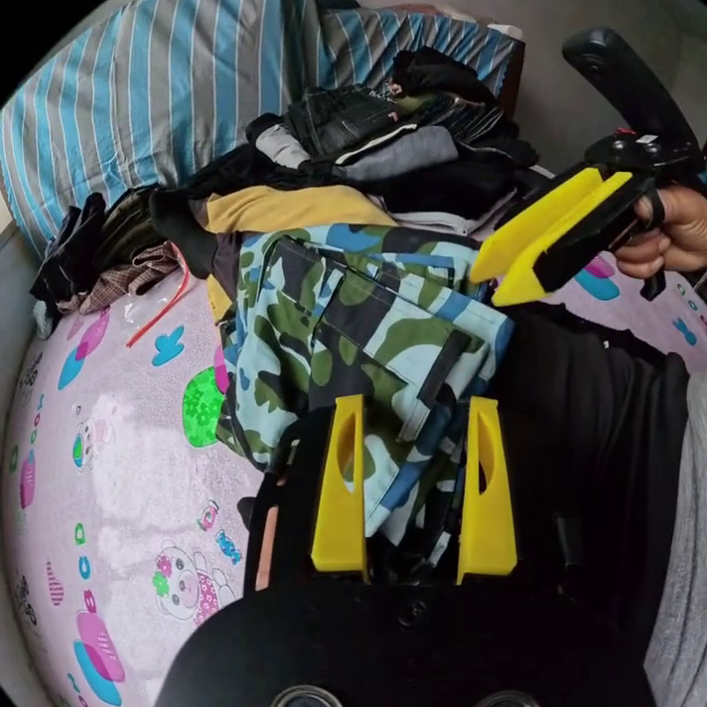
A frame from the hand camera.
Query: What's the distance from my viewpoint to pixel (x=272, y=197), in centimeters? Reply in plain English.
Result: Pixel (x=272, y=197) is at a depth of 71.3 centimeters.
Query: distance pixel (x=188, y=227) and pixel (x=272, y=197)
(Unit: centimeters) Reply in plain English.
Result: The vector from pixel (x=188, y=227) to pixel (x=272, y=197) has a length of 24.4 centimeters.
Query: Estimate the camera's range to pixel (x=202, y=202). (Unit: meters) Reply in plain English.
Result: The range from the camera to pixel (x=202, y=202) is 0.780 meters.
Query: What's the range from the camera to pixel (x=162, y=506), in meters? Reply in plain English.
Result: Pixel (x=162, y=506) has a depth from the camera of 0.434 meters.
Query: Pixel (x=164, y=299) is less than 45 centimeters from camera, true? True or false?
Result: False
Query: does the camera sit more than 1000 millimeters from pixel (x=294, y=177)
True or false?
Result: False
